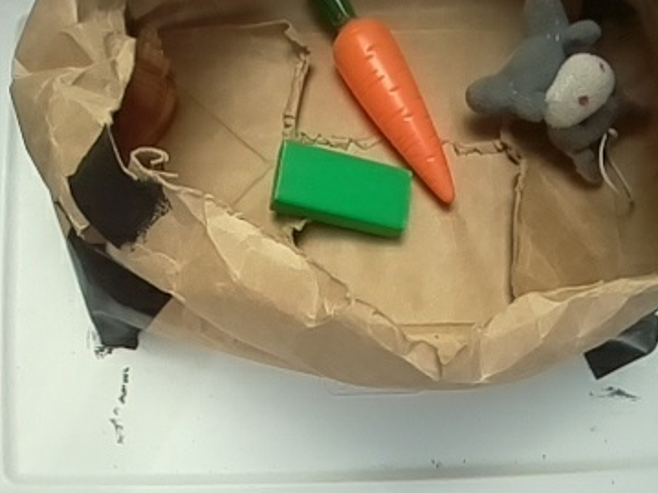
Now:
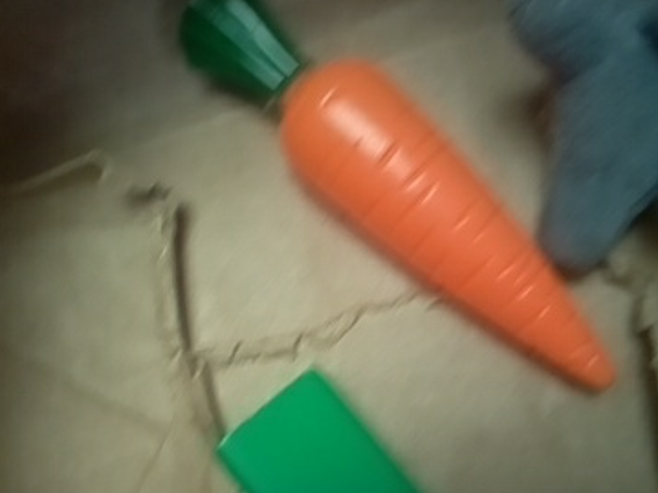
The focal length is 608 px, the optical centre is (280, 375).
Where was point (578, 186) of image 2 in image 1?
[496, 92]
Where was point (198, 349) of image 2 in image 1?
[299, 132]
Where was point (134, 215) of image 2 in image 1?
[289, 59]
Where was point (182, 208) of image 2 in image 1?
[311, 64]
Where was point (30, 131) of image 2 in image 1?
[247, 6]
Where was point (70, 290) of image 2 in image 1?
[243, 86]
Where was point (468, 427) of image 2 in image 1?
[420, 204]
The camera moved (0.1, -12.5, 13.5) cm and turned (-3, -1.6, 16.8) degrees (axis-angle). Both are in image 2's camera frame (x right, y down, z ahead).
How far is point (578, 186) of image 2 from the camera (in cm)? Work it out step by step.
In image 1: (496, 92)
Lens distortion: too large to triangulate
Depth ≈ 12.0 cm
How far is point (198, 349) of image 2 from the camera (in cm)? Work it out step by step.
In image 1: (299, 132)
Lens distortion: small
With the camera's turn undone = (299, 132) rotated by (3, 1.6, -16.8) degrees = (239, 97)
Parallax in y = 97 - 349 = -252 px
Pixels from centre = 97 - 375 = -278 px
Depth = (focal length × move down - pixels from centre × move ahead) / parallax = (608 × (-12.5) - (-278) × 13.5) / (-252) = (-7600 - (-3753)) / (-252) = -3847 / (-252) = 15.3 cm
